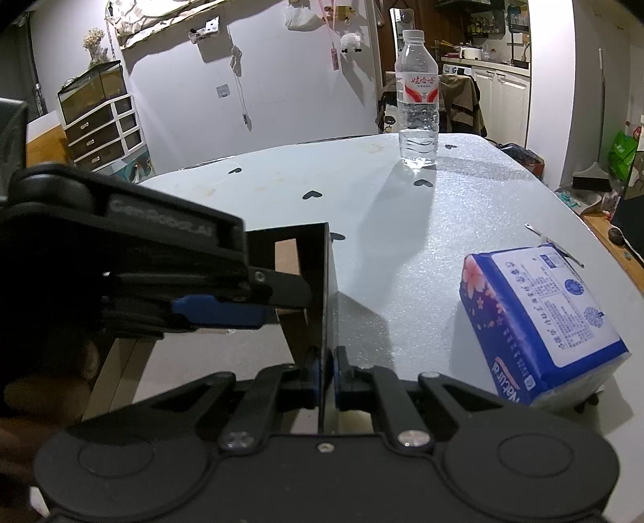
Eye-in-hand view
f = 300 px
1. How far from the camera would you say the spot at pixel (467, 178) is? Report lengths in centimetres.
39.4 centimetres
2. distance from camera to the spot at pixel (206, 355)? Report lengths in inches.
8.6 inches
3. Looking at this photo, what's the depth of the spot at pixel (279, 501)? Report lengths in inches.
1.5 inches
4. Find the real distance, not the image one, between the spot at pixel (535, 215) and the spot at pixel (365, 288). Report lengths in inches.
9.9 inches
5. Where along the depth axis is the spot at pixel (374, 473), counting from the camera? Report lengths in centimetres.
4.6 centimetres
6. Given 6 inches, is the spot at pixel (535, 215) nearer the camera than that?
Nope
